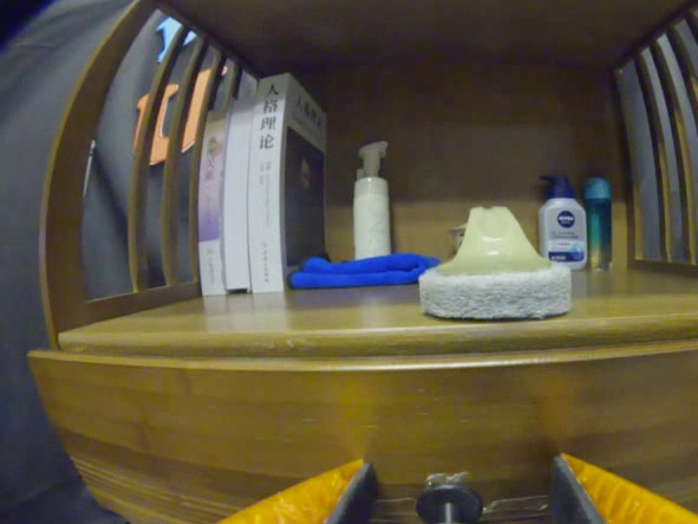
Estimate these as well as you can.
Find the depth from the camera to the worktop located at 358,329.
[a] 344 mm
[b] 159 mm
b

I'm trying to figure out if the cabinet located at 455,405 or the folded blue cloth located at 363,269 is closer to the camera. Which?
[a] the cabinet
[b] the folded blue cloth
a

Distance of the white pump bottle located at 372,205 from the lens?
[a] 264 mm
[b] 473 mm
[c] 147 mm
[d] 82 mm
b

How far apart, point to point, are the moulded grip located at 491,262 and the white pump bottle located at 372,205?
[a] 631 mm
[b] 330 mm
b

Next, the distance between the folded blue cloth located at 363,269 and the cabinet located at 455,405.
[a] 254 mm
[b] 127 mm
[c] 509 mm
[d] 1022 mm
a

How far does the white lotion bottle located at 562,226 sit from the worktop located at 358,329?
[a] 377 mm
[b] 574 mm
a

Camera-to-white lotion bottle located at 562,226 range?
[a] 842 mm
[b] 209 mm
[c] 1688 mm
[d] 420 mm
d

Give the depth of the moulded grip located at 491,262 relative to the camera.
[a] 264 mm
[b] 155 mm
b

